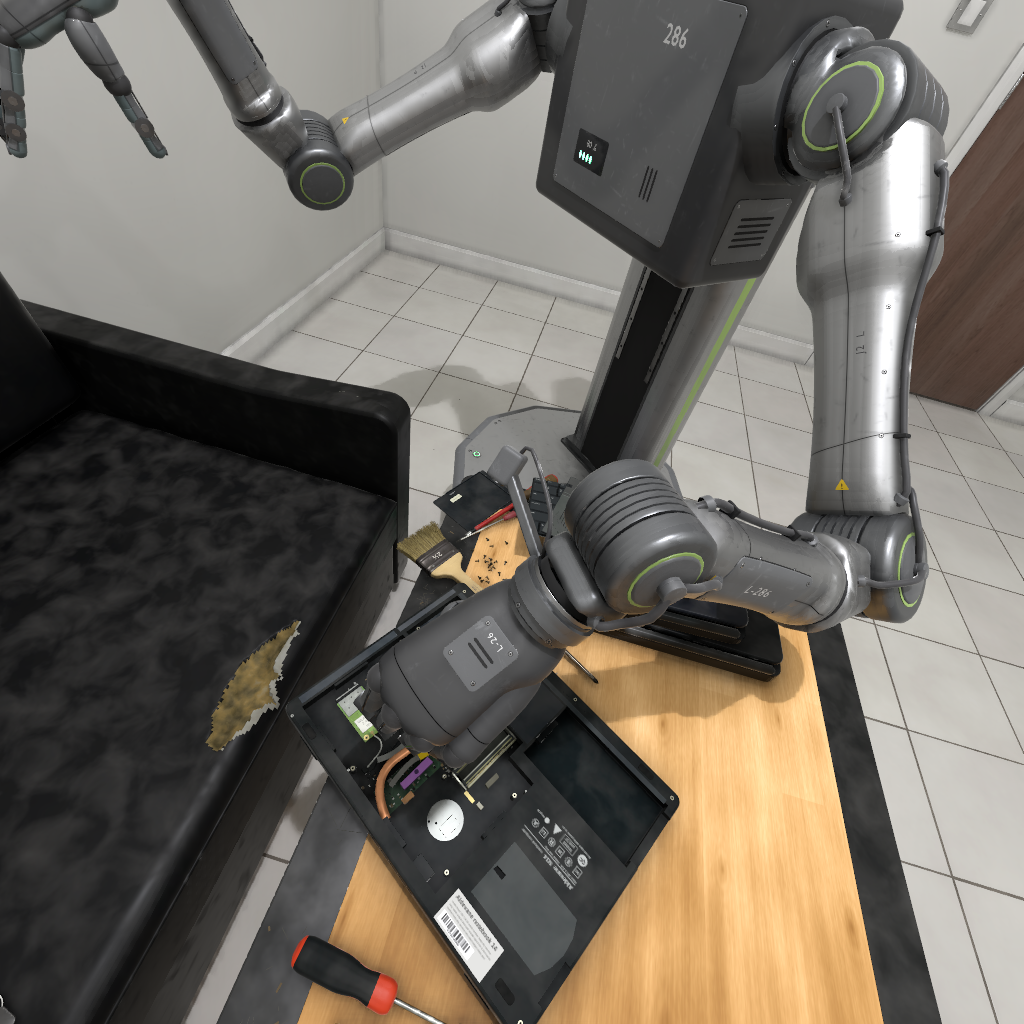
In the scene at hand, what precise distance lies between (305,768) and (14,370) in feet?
2.723

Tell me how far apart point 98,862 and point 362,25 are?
8.145 feet

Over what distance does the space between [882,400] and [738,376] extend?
196.1cm

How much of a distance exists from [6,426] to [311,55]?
1.542 meters

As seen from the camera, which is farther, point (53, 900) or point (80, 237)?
point (80, 237)

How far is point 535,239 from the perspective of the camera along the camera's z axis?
2311mm

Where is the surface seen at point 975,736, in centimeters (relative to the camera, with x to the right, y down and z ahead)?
(114.3, 55.3, 123.1)

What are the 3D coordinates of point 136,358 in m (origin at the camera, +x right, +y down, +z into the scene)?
(-0.643, -0.263, 0.856)

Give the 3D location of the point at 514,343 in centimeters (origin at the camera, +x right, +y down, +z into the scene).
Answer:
(1.1, -70.8, 210.0)

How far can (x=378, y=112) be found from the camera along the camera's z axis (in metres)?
0.760

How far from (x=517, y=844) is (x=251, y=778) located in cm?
39.6

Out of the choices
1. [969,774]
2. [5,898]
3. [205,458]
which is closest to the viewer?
[5,898]

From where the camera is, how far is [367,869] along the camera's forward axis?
455 millimetres

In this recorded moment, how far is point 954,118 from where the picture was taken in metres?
1.726

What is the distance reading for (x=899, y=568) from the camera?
17.51 inches

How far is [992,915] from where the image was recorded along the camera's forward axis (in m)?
0.976

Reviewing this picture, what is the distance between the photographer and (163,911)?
0.525 m

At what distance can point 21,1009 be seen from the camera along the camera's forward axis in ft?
1.482

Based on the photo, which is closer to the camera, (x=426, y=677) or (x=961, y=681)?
(x=426, y=677)

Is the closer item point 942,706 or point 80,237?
point 80,237

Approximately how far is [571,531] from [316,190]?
790mm

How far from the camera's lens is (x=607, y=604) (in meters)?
0.304

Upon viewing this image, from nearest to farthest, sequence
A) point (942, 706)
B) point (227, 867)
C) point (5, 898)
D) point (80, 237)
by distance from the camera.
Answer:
point (5, 898) < point (227, 867) < point (80, 237) < point (942, 706)
